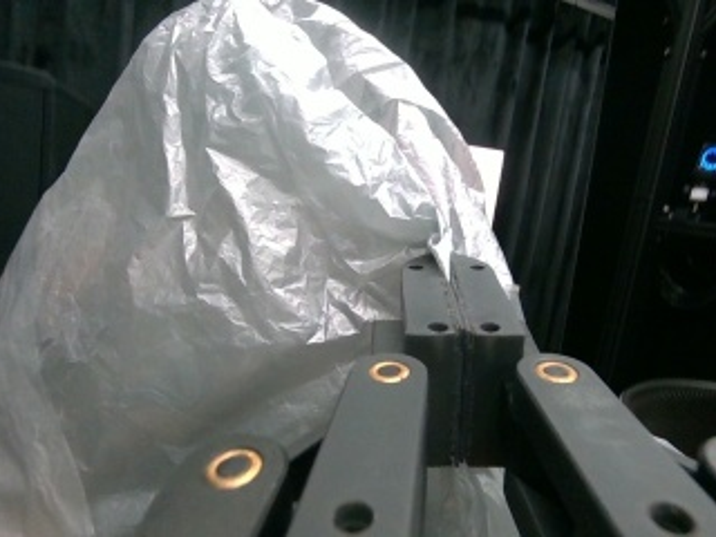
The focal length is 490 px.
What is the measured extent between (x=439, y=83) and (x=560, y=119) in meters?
0.67

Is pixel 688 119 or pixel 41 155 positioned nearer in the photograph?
pixel 41 155

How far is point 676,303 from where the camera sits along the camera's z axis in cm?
141.2

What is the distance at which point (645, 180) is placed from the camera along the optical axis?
1.40 m

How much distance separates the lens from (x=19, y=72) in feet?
3.88

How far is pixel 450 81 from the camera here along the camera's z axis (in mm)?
2159

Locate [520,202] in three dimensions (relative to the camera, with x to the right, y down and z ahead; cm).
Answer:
(80.2, -32.6, 234.3)

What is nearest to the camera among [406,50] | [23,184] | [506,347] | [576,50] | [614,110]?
[506,347]

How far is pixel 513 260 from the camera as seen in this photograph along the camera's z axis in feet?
7.87

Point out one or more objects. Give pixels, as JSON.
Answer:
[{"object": "crumpled bag", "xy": [222, 247]}]

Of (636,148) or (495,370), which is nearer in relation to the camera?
(495,370)

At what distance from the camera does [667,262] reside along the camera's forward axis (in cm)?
144.1

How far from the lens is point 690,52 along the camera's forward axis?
132.5 cm

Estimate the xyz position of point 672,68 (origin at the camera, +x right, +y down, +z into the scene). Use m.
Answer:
(0.927, -0.592, 1.357)

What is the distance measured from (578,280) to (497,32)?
1345mm

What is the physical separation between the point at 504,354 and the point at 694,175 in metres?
1.60

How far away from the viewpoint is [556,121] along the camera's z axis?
232.6 cm

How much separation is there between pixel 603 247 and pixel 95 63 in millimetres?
1838
